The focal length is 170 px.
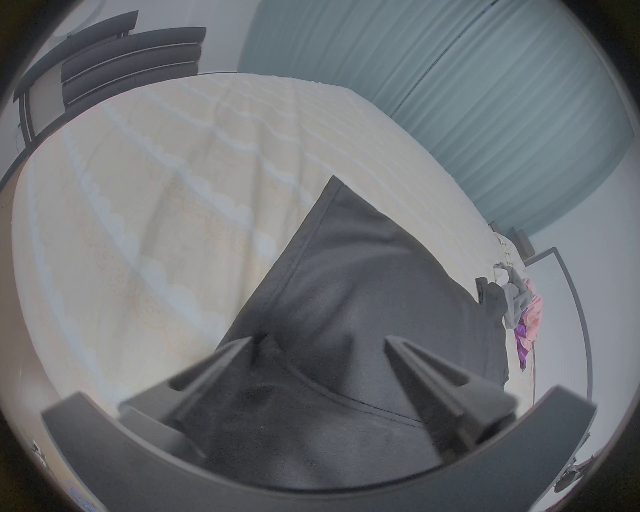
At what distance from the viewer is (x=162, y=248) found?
0.315ft

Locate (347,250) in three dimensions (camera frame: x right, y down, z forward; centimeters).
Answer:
(2.7, -0.6, 16.7)

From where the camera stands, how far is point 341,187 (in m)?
0.20

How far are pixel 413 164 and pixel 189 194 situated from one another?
58.9cm

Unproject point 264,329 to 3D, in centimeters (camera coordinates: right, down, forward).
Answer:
(-3.6, 4.8, 10.5)

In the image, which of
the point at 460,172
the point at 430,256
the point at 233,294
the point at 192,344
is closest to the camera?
the point at 192,344

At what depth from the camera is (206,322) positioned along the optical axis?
0.09m

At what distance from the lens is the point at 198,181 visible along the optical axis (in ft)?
0.43

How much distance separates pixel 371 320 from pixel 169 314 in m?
0.15

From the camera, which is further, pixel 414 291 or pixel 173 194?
pixel 414 291

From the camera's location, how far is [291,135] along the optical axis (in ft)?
0.75

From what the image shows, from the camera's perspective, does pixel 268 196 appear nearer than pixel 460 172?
Yes

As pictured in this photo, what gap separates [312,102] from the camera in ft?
1.20

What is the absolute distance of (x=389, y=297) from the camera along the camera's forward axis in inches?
6.56

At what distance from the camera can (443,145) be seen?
1013 mm

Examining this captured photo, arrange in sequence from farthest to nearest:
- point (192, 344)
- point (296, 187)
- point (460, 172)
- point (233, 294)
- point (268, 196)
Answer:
point (460, 172) → point (296, 187) → point (268, 196) → point (233, 294) → point (192, 344)

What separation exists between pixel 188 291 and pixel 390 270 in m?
0.19

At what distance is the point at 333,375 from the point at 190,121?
1.078ft

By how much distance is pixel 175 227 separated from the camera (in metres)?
0.11

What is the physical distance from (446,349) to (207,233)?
0.970 feet

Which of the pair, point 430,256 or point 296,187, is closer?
point 296,187

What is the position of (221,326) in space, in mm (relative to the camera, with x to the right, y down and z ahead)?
(-63, 45, 97)

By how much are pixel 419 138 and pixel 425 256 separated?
1.39 metres
